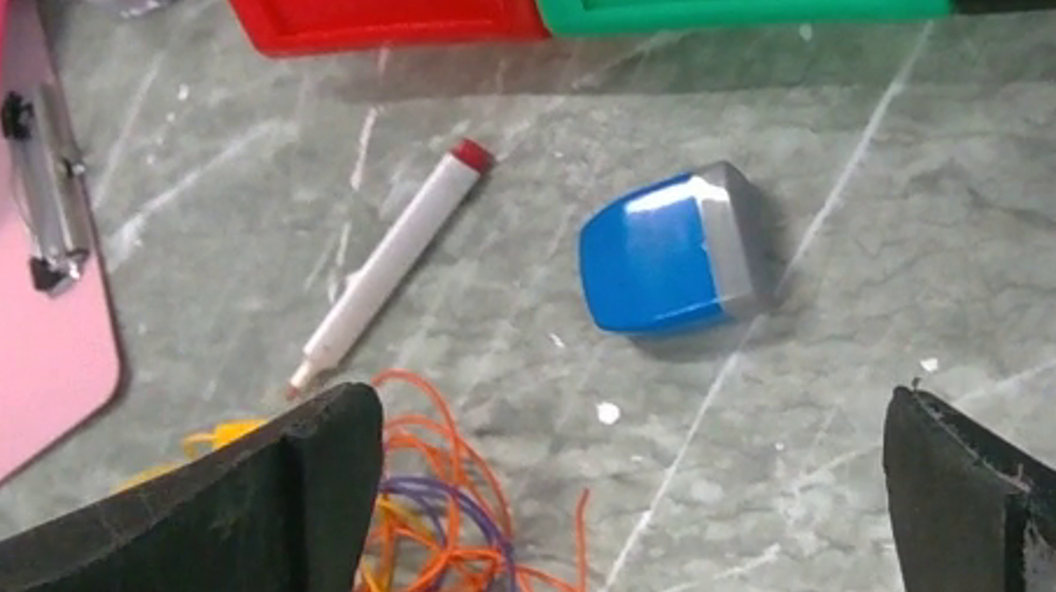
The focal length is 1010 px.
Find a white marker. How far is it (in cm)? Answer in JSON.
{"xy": [390, 266], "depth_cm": 34.6}
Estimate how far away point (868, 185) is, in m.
0.294
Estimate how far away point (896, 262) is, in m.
0.287
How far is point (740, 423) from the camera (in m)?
0.296
